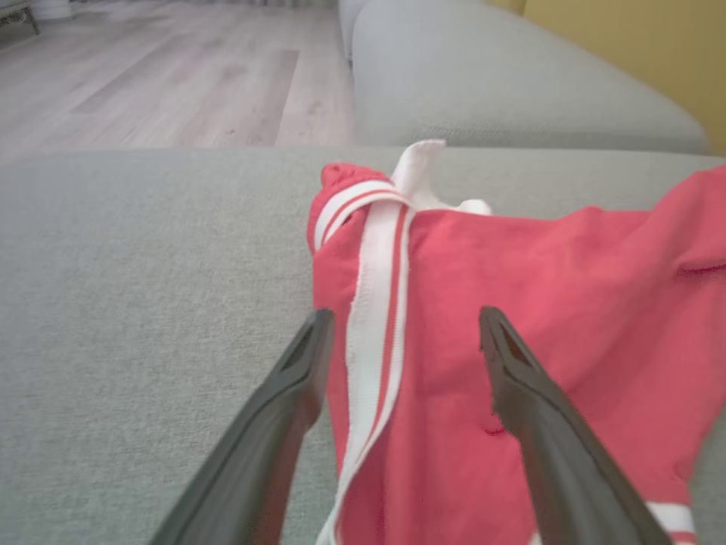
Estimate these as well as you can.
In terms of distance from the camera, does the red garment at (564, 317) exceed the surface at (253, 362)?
No
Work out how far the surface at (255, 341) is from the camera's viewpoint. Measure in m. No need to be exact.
Close to 0.18 metres.
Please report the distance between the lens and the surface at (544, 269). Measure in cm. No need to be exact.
That's 17 centimetres.
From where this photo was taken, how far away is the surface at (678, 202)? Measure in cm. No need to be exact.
It's about 21 centimetres away.
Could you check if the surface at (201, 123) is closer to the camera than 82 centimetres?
No
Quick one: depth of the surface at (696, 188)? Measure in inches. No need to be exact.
9 inches, roughly.
